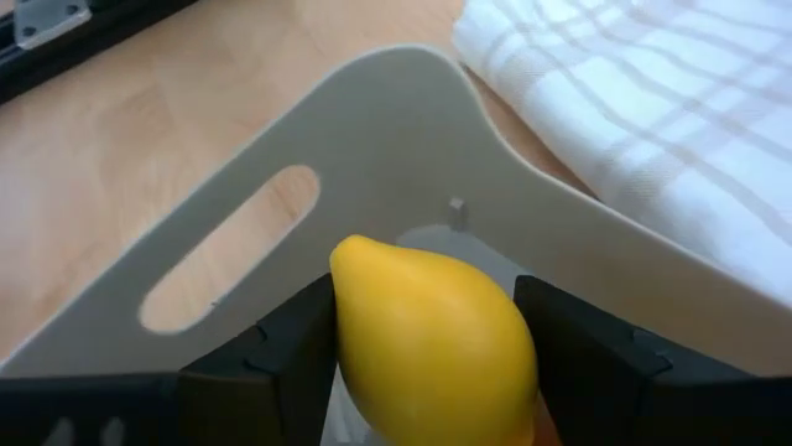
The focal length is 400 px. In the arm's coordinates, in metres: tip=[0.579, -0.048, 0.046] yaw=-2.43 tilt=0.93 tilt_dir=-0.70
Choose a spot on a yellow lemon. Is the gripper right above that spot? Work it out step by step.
Yellow lemon: at (426, 335)
Spot straight below the gripper: (436, 297)
Gap right in the image ≈ 0.001 m
Gap up in the image ≈ -0.018 m
Image right, in the arm's axes = (cos(yaw), sin(yaw)) = (cos(-2.43), sin(-2.43)) = (-0.757, -0.653)
Image up, in the arm's axes = (-sin(yaw), cos(yaw)) = (0.653, -0.757)
Move = gap right * image right + gap up * image up = 0.001 * (-0.757, -0.653) + (-0.018) * (0.653, -0.757) = (-0.013, 0.013) m
Target = tip + move = (0.579, -0.048) + (-0.013, 0.013) = (0.566, -0.035) m
Length of the move = sqrt((-0.013)^2 + 0.013^2) = 0.018 m
Lined up (within 0.02 m)? 0.018 < 0.02, so yes
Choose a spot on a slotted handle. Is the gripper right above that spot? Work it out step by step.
Slotted handle: at (229, 248)
Spot straight below the gripper: (436, 297)
Gap right in the image ≈ -0.090 m
Gap up in the image ≈ 0.041 m
Image right, in the arm's axes = (cos(yaw), sin(yaw)) = (cos(-2.43), sin(-2.43)) = (-0.757, -0.653)
Image up, in the arm's axes = (-sin(yaw), cos(yaw)) = (0.653, -0.757)
Move = gap right * image right + gap up * image up = -0.090 * (-0.757, -0.653) + 0.041 * (0.653, -0.757) = (0.095, 0.028) m
Target = tip + move = (0.579, -0.048) + (0.095, 0.028) = (0.674, -0.020) m
Length of the move = sqrt(0.095^2 + 0.028^2) = 0.099 m
Lined up (within 0.02 m)? 0.099 >= 0.02, so no
